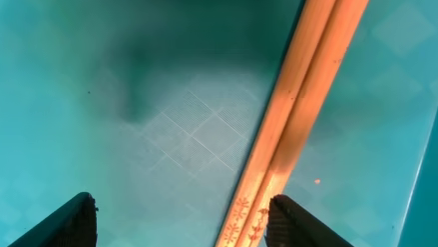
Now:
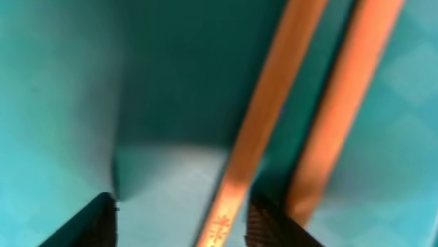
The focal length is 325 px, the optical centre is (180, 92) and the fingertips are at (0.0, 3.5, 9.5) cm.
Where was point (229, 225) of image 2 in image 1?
[248, 207]
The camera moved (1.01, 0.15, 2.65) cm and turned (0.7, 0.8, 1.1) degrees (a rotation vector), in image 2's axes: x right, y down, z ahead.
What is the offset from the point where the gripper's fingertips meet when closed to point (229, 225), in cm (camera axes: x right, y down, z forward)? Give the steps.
Same point in image 1: (248, 207)
Lens distortion: small
With the camera's turn undone = (248, 207) rotated by (-0.7, -0.8, -1.1) degrees = (246, 210)
Shift in x = 246 − 229 = 17 px
Pixels from centre = 246 − 180 = 66 px
Depth = (focal length × move right − pixels from centre × move ahead) ÷ shift = (325 × 1.01 − 66 × 2.65) ÷ 17 = (328.25 − 174.9) ÷ 17 = 153.35 ÷ 17 = 9.0 cm
Right of the camera = (x − centre x) × depth ÷ focal length = (229 − 180) × 9.0 ÷ 325 = 1.4 cm
Down from the camera = (y − centre y) × depth ÷ focal length = (225 − 92) × 9.0 ÷ 325 = 3.7 cm
From the fingertips = (right, down, depth) − fingertips = (1.4, 3.7, 9.0) − (0.0, 3.5, 9.5) = (1.4, 0.2, -0.5) cm
Between the fingers? yes
